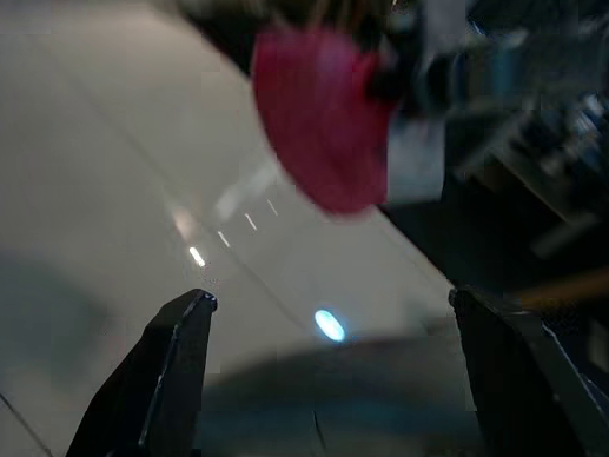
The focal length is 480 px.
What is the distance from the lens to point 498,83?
354mm

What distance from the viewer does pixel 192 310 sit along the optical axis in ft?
0.307

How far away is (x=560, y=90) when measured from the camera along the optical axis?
1.123 feet

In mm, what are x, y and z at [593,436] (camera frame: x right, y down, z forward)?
(40, 29, 67)

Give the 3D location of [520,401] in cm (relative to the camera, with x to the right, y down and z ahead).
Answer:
(3.6, 2.9, 8.2)

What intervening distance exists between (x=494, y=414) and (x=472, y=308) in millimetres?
22

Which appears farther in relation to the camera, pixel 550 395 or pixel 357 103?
pixel 357 103

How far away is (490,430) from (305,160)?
1.175ft

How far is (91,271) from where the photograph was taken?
84.8 centimetres

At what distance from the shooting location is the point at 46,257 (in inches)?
33.14

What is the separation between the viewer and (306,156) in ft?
1.413

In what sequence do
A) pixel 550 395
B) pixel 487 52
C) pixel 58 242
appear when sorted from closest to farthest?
pixel 550 395
pixel 487 52
pixel 58 242

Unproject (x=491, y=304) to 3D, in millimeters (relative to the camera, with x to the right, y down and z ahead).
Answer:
(37, 15, 96)

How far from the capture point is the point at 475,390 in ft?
0.331

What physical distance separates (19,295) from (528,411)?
92.1 cm

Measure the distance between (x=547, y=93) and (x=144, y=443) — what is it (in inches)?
14.36

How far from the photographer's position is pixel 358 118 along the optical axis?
41.0 cm

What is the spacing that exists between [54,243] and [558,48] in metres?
0.821

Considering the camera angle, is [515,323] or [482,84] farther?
[482,84]

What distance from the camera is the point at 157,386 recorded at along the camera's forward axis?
73 mm

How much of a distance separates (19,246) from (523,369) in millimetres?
934

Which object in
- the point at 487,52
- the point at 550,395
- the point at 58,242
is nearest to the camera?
the point at 550,395
